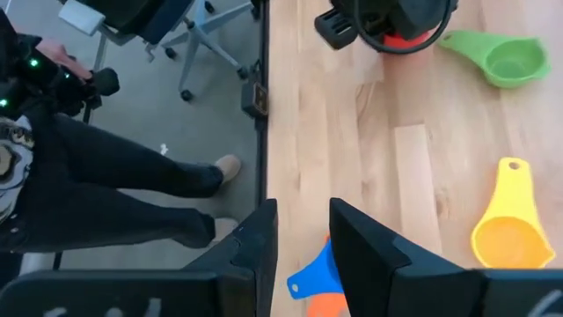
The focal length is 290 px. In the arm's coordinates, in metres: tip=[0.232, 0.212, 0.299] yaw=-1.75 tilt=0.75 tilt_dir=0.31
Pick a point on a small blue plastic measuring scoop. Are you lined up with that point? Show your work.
Small blue plastic measuring scoop: at (315, 280)
Where the gripper would land if lowered vertically: (379, 234)
Gap right in the image ≈ -0.074 m
Gap up in the image ≈ -0.055 m
Image right, in the arm's axes = (cos(yaw), sin(yaw)) = (cos(-1.75), sin(-1.75)) = (-0.178, -0.984)
Image up, in the arm's axes = (-sin(yaw), cos(yaw)) = (0.984, -0.178)
Move = gap right × image right + gap up × image up = -0.074 × (-0.178, -0.984) + (-0.055) × (0.984, -0.178) = (-0.041, 0.083) m
Goal = tip + move = (0.232, 0.212) + (-0.041, 0.083) = (0.191, 0.295) m
Length of the move = √((-0.041)² + 0.083²) = 0.093 m
Lined up (within 0.02 m)? 0.093 ≥ 0.02, so no
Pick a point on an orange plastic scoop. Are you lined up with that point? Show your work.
Orange plastic scoop: at (511, 246)
Where the gripper would land if lowered vertically: (379, 234)
Gap right in the image ≈ 0.139 m
Gap up in the image ≈ -0.015 m
Image right, in the arm's axes = (cos(yaw), sin(yaw)) = (cos(-1.75), sin(-1.75)) = (-0.178, -0.984)
Image up, in the arm's axes = (-sin(yaw), cos(yaw)) = (0.984, -0.178)
Move = gap right × image right + gap up × image up = 0.139 × (-0.178, -0.984) + (-0.015) × (0.984, -0.178) = (-0.040, -0.134) m
Goal = tip + move = (0.232, 0.212) + (-0.040, -0.134) = (0.192, 0.078) m
Length of the move = √((-0.040)² + (-0.134)²) = 0.140 m
Lined up (within 0.02 m)? 0.140 ≥ 0.02, so no
